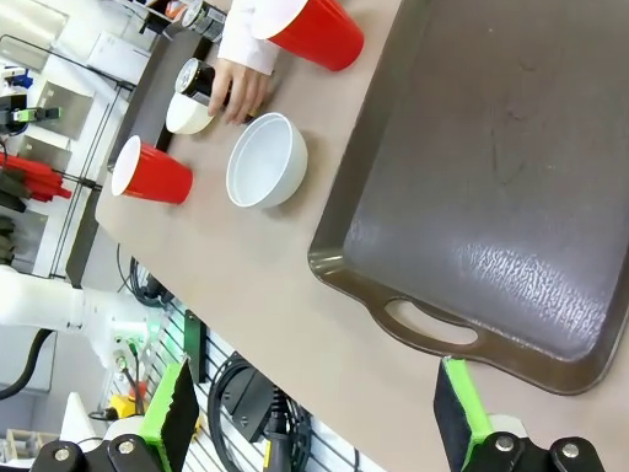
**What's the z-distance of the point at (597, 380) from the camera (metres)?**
0.222m

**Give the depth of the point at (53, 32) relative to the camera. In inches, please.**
120.3in

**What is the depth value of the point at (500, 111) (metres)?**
0.345m

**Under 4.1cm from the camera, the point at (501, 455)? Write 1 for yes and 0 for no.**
0

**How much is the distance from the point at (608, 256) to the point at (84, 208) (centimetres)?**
427.2cm

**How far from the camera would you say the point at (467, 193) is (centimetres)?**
35.1cm

